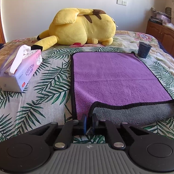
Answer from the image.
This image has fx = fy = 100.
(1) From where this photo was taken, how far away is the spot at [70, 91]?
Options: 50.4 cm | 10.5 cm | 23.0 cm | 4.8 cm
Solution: 23.0 cm
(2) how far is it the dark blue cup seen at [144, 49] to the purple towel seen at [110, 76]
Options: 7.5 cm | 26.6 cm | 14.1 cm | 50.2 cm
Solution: 26.6 cm
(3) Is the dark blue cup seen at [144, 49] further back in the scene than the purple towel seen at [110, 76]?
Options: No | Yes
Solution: Yes
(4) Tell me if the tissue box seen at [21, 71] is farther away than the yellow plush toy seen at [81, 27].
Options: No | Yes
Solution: No
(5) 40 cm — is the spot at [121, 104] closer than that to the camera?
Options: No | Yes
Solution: Yes
